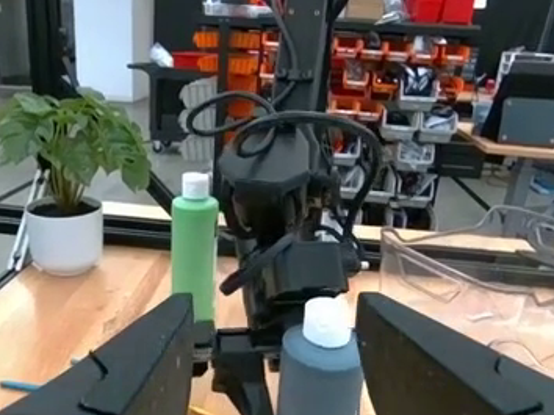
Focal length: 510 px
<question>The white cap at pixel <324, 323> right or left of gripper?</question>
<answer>right</answer>
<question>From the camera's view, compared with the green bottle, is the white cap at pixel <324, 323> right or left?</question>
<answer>right</answer>
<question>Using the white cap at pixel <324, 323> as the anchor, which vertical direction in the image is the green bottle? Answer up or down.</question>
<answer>up</answer>
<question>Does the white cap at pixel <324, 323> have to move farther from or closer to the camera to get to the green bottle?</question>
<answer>farther</answer>
